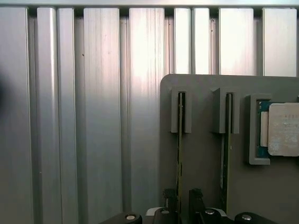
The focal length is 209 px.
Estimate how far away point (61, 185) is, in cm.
18.5
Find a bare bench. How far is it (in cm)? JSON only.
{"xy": [106, 132], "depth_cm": 18.4}
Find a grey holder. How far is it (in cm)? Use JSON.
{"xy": [274, 195], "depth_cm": 18.0}
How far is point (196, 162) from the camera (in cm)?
17.9
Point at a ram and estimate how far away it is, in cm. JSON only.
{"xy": [180, 137], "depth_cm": 15.7}
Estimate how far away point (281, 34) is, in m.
0.186
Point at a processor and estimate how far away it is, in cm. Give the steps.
Position in the image: (291, 130)
Opposite edges: (289, 155), (289, 102)
Size in the image = 155 − 102 = 53 px
Physical size ≈ 4.3 cm
Distance from the camera = focal length × physical size ÷ size in the image = 209 × 4.3 ÷ 53 = 17.0 cm
